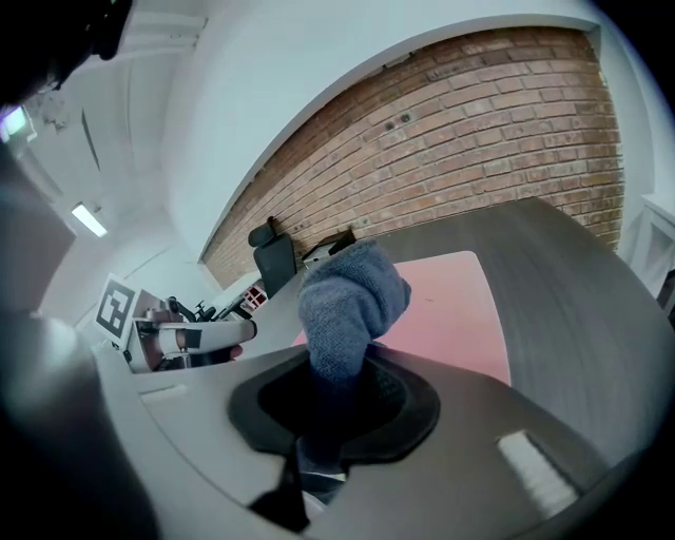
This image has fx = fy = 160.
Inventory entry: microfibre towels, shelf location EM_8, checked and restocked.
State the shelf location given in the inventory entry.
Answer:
EM_8
how far behind the cloth at <350, 301>, depth-wise, is the point at <411, 277>?
Answer:
31.4 cm.
Report the point-to-point distance between the cloth at <350, 301> and the point at <197, 345>.
Answer:
17.6 cm.
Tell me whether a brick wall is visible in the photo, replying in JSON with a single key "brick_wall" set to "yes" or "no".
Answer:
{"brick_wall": "yes"}
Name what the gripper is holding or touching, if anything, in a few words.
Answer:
a blue-grey cloth
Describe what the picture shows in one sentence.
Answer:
A fisheye view from a gripper shows a blue-grey cloth held above a dark table with a pink mat on it, with a brick wall, a black chair and another gripper-like device with a black-and-white marker in the background.
